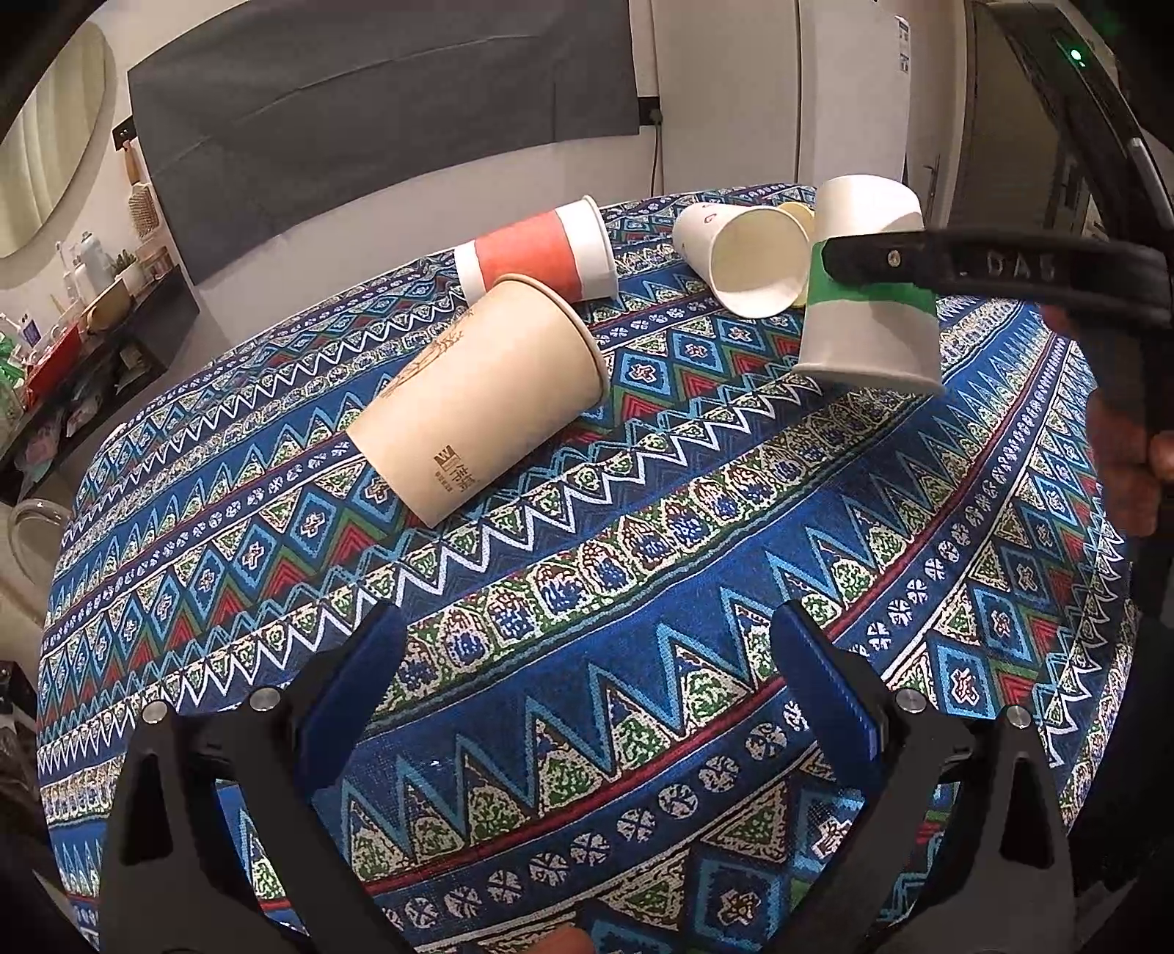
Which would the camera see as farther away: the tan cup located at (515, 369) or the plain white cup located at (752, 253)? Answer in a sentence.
Depth comparison of the tan cup located at (515, 369) and the plain white cup located at (752, 253): the farther is the plain white cup.
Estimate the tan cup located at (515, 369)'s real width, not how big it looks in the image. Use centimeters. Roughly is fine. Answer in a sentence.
A gripper closing on the tan cup located at (515, 369) needs an opening of about 5 centimeters.
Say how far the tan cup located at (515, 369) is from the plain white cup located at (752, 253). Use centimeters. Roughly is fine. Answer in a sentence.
The distance of the tan cup located at (515, 369) from the plain white cup located at (752, 253) is about 19 centimeters.
